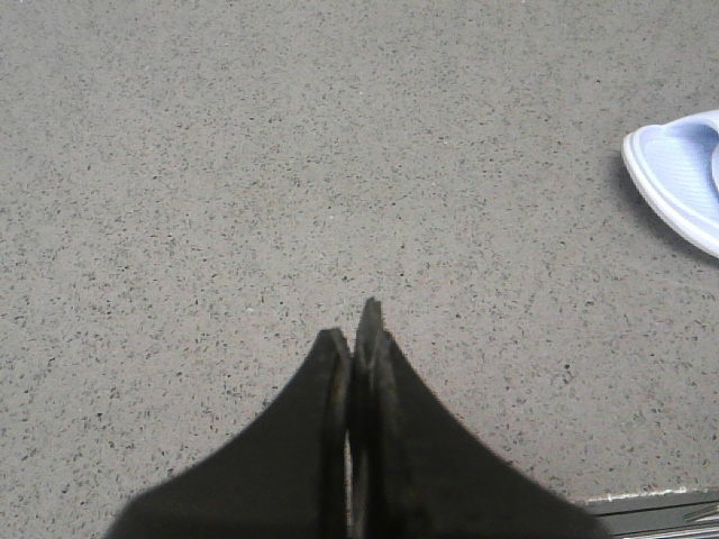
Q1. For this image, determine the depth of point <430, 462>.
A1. 7.1 centimetres

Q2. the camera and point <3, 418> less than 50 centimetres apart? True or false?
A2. true

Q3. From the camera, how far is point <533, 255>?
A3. 32.5 centimetres

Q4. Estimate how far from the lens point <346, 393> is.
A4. 10.7 centimetres

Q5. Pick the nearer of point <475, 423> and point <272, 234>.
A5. point <475, 423>

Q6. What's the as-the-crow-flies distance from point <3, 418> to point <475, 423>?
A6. 24.2 centimetres

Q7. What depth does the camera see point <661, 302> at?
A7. 30.4 centimetres

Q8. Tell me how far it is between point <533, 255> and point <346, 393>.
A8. 24.3 centimetres

